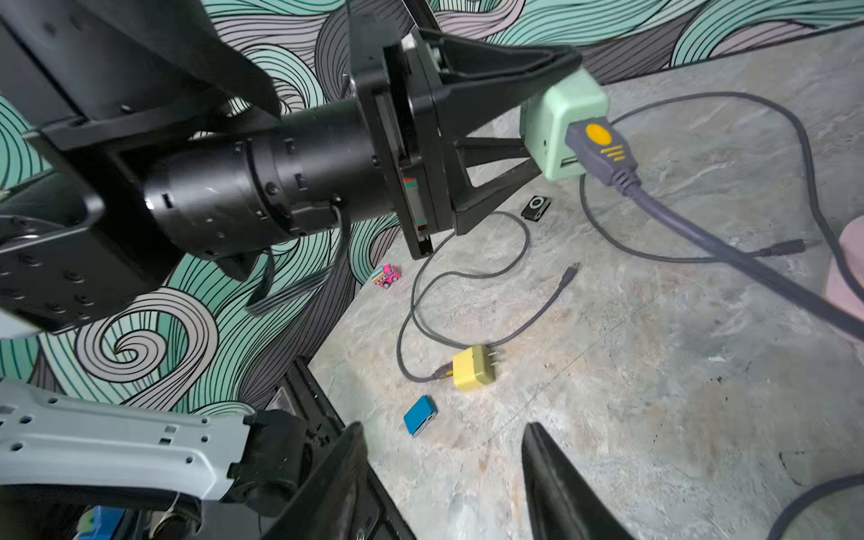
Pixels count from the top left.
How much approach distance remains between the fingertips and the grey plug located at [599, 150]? about 0.067 metres
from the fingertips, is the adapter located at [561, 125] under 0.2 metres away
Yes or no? yes
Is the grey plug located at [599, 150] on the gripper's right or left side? right
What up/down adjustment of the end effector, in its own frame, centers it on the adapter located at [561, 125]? 0.080 metres up
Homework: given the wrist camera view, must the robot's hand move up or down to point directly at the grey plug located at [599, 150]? up
